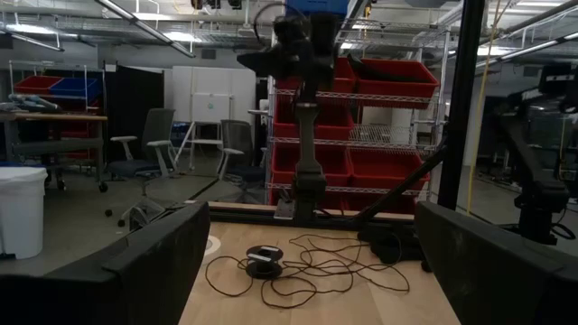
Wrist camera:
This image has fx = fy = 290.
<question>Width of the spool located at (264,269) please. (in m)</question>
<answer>The spool located at (264,269): about 0.056 metres.</answer>
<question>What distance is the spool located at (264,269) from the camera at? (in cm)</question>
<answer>It's 51.0 centimetres away.</answer>
